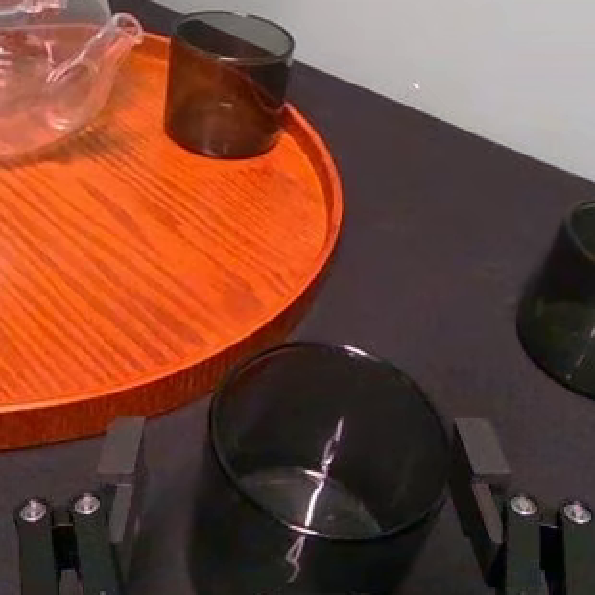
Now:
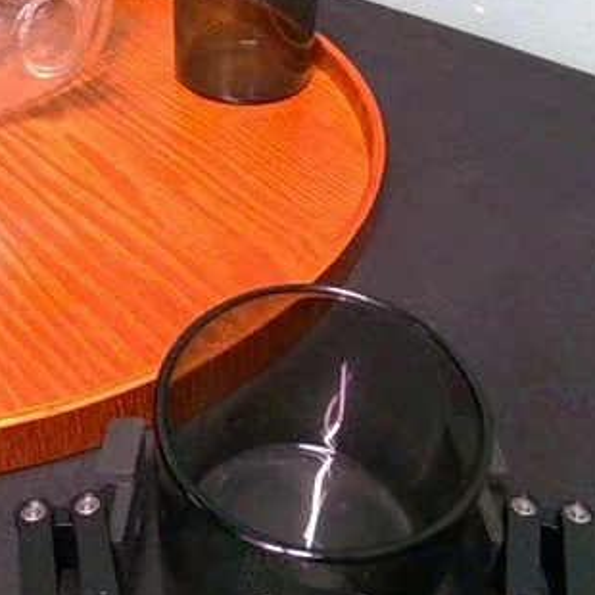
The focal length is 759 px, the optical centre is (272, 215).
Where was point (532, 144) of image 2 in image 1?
[458, 204]
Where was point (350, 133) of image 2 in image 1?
[312, 188]
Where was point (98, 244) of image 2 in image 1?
[111, 270]
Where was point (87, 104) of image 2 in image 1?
[90, 151]
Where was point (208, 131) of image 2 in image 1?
[194, 180]
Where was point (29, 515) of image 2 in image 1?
on the gripper
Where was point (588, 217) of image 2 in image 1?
[500, 265]
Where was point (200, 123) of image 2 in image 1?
[187, 173]
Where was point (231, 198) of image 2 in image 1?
[217, 237]
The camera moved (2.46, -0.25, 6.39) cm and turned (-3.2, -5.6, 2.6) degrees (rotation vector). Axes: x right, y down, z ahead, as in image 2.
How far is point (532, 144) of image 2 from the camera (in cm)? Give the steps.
Same point in image 1: (458, 204)
Lens distortion: small
With the camera's turn undone = (458, 204) rotated by (3.2, 5.6, -2.6) degrees = (538, 150)
Shift in x = 538 - 532 = 6 px, too small to triangulate
Estimated depth ≈ 34.7 cm
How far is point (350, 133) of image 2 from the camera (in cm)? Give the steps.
Same point in image 1: (312, 188)
Lens distortion: small
With the camera's turn undone = (312, 188) rotated by (3.2, 5.6, -2.6) degrees = (385, 141)
Shift in x = 385 - 350 = 35 px
Pixels from centre = 385 - 272 = 113 px
Depth = (focal length · move right - pixels from centre · move ahead) / shift = (759 · 2.46 - 113 · 6.39) / 35 = (1867.14 - 722.07) / 35 = 1145.07 / 35 = 32.7 cm
